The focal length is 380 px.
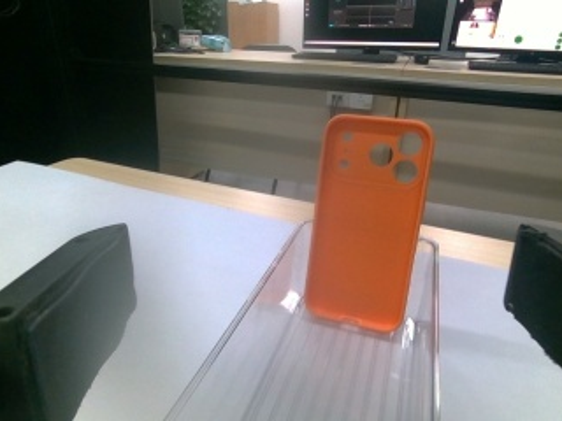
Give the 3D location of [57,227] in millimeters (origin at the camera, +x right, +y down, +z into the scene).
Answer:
(-249, 19, 425)

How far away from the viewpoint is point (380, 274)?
27.9 cm

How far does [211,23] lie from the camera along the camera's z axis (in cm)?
304.5

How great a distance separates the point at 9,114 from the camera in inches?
51.92

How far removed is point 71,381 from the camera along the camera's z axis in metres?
0.066

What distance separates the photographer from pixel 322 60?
62.46 inches

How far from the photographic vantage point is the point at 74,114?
1.500 meters

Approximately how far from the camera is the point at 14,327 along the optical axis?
0.054 meters

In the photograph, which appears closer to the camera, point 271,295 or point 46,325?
point 46,325

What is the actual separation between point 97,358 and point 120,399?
0.195 metres

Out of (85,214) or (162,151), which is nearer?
(85,214)

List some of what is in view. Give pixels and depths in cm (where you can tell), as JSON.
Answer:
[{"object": "orange case", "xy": [369, 225], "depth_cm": 27.6}, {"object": "clear tray", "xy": [334, 369]}]

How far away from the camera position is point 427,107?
137.7 centimetres

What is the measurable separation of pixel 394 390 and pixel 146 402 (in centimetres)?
15.4

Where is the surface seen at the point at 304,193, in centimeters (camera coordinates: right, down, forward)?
(12.8, -8.9, 204.0)

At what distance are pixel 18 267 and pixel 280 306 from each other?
0.824ft

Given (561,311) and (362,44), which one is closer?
(561,311)

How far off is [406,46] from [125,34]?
111.9cm
